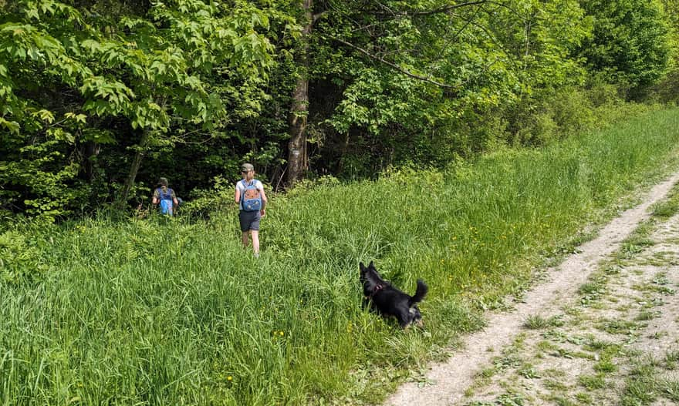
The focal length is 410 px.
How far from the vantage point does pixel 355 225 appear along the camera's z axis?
21.7 feet

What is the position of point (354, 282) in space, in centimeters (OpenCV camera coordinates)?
(17, 91, 473)

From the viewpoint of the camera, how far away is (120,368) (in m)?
3.01

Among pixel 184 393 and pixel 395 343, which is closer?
pixel 184 393

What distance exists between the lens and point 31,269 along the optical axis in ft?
15.8

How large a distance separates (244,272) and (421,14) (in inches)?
382

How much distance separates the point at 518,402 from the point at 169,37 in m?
6.32

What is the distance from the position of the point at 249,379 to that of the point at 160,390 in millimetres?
675

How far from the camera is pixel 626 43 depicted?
29531 mm

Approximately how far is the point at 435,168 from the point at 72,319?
10633 mm

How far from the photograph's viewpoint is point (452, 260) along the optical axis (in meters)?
5.54

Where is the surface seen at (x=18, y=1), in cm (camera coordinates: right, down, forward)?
(-403, -254, 520)

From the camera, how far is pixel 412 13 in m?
11.8

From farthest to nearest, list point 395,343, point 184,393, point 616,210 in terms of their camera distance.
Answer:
point 616,210, point 395,343, point 184,393

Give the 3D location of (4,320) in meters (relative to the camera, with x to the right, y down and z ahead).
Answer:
(-2.78, 0.98, 3.43)

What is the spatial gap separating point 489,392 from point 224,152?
10.8 metres

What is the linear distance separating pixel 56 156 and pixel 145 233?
6.75 meters

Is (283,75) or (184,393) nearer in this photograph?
(184,393)

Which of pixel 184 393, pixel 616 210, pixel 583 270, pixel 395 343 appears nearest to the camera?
pixel 184 393

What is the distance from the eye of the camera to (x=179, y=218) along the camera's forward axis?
7926mm

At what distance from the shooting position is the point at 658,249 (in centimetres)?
600

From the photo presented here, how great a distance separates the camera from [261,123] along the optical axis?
12.4 metres

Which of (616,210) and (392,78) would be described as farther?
(392,78)
